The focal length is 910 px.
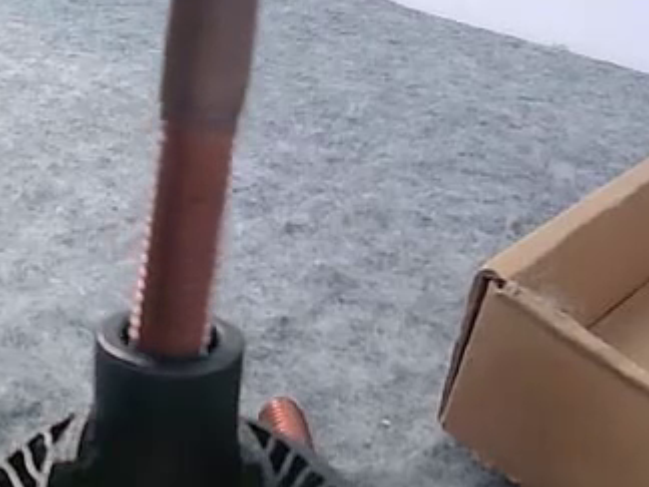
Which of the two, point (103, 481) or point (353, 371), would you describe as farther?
point (353, 371)

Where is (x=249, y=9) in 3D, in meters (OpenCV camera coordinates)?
(-0.008, -0.024, 0.091)

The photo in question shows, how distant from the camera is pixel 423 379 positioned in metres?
0.224

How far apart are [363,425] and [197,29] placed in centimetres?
13.3

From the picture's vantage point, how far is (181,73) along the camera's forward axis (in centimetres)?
9.3

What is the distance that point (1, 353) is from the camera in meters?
0.208

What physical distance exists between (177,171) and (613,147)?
0.918 feet

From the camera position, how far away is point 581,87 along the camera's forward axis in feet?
1.307

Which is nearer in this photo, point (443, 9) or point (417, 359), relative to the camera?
point (417, 359)

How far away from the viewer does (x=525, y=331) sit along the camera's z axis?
0.580 ft

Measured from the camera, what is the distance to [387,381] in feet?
0.725

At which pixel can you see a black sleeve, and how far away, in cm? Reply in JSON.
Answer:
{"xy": [163, 451], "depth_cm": 10.7}

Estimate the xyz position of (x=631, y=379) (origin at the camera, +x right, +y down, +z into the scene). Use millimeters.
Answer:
(52, 23, 166)

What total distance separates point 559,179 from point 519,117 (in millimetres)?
50

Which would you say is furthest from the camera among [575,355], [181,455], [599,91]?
[599,91]

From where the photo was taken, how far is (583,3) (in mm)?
440

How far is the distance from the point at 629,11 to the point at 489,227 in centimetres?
18.8

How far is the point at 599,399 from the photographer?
0.562 feet
